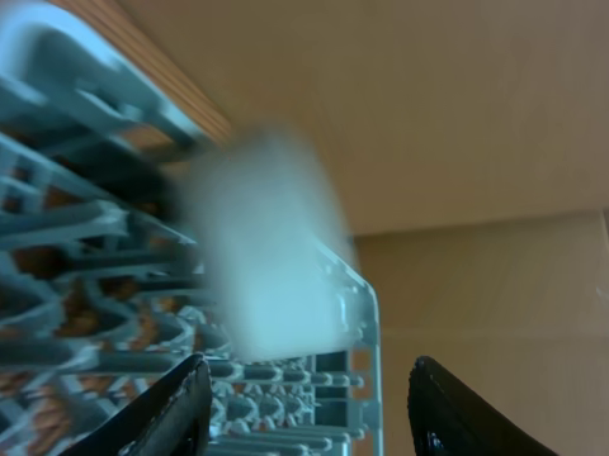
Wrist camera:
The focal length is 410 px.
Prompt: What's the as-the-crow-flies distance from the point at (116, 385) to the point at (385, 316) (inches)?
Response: 22.8 inches.

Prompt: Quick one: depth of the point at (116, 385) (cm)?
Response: 24.6 centimetres.

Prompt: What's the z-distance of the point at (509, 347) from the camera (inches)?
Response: 25.9 inches.

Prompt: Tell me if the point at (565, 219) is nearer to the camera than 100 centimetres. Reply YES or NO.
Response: YES.

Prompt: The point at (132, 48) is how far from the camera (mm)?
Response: 322 millimetres.

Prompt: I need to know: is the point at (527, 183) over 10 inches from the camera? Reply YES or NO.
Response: YES.

